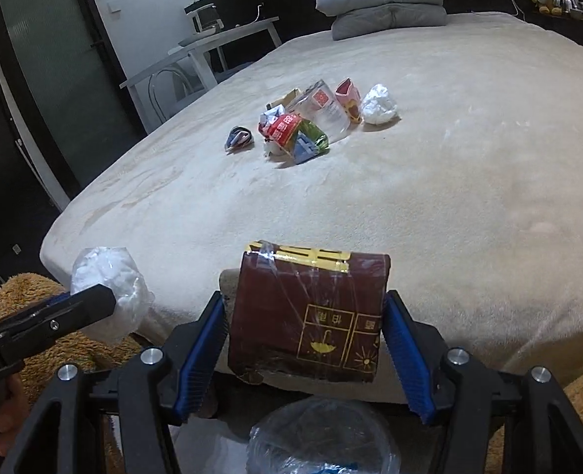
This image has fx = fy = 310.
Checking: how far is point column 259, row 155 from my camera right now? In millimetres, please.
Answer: roughly 430 millimetres
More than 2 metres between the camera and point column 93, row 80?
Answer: no
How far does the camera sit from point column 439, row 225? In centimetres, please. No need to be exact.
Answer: roughly 23 centimetres
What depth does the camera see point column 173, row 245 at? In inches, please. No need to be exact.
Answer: roughly 14 inches
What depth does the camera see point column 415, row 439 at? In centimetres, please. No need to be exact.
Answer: roughly 46 centimetres
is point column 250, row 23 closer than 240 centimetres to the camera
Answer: yes
